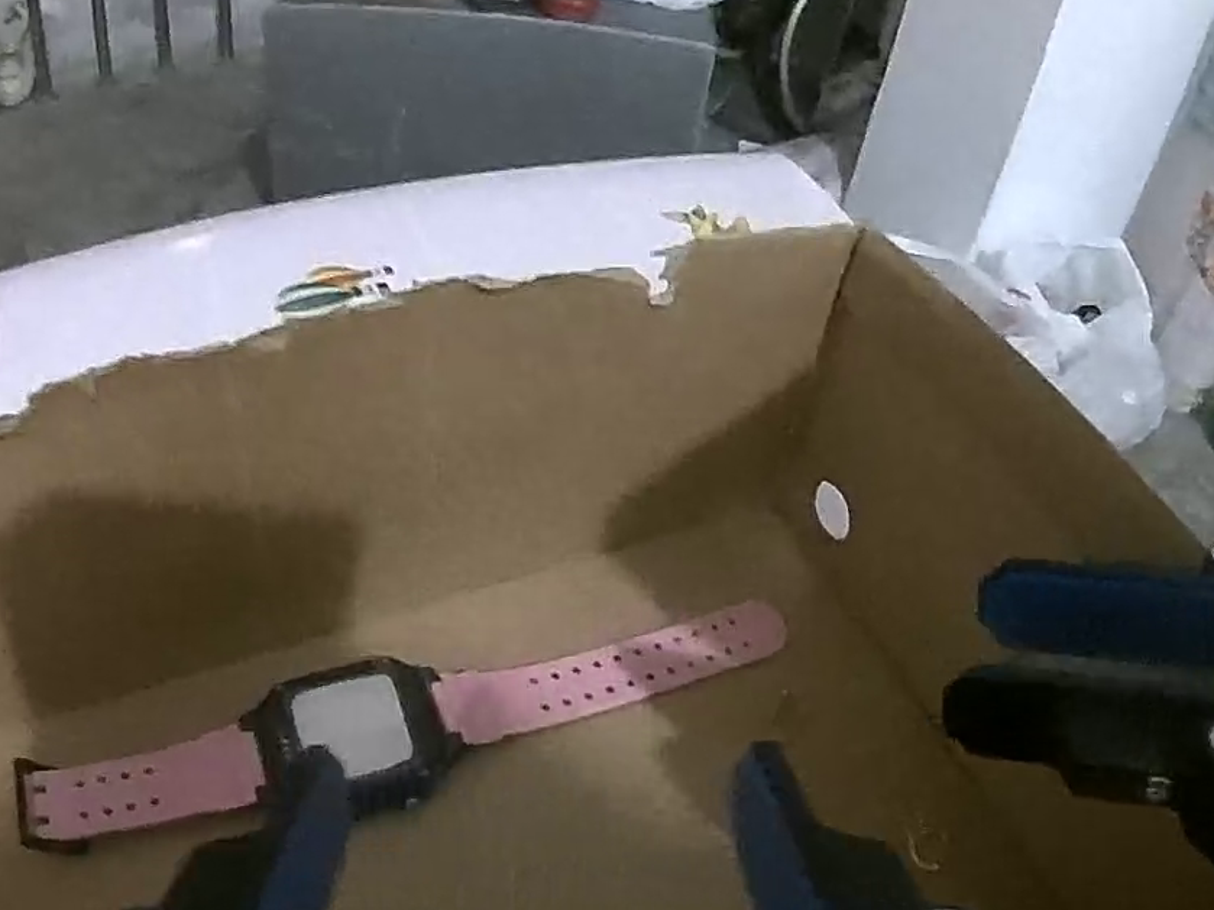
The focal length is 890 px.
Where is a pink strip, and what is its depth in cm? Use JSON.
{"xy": [485, 706], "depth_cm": 23.4}
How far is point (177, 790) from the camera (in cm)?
20.5
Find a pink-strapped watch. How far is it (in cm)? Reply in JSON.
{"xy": [389, 719], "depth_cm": 22.0}
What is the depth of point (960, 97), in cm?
106.1
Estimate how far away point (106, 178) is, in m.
1.383
